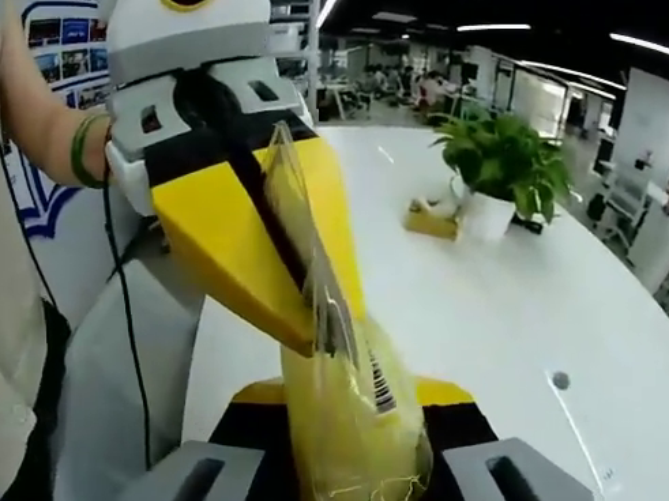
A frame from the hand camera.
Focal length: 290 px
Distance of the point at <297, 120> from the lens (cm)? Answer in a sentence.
The distance from the camera to the point at <297, 120> is 8.7 centimetres.
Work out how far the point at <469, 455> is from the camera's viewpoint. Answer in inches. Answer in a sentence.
The point at <469, 455> has a depth from the camera of 2.0 inches.
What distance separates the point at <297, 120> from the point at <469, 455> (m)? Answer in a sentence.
From the point at <297, 120> to the point at <469, 455> it is 0.109 metres.
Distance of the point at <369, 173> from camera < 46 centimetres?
no
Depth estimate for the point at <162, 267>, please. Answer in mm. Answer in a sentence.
The camera sees the point at <162, 267> at a depth of 1704 millimetres.
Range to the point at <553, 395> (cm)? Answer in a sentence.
From the viewpoint of this photo, the point at <553, 395> is 32.2 centimetres away.
